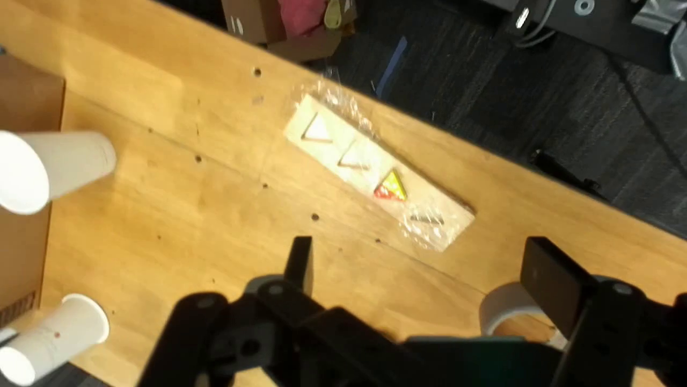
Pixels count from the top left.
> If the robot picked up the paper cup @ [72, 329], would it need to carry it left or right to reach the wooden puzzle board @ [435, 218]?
right
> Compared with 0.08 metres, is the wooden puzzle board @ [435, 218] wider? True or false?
false
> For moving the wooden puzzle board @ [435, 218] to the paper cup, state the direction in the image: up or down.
down
